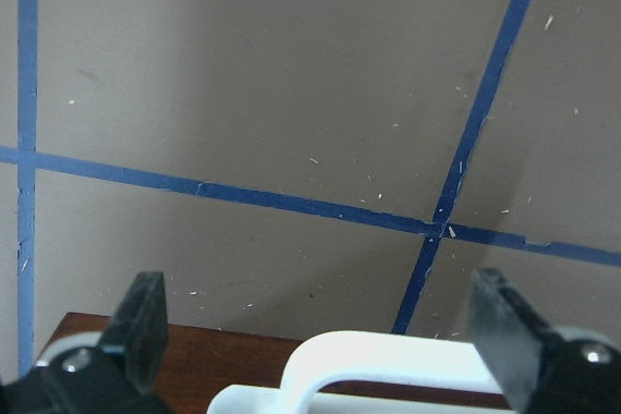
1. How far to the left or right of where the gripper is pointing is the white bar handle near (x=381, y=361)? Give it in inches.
0.8 to the right
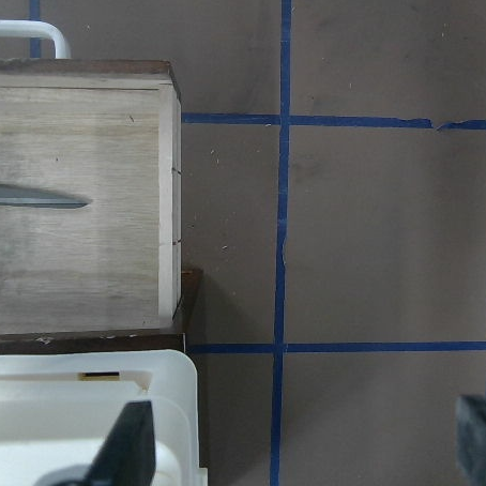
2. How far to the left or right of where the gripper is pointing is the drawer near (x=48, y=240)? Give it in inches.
7.0 to the left
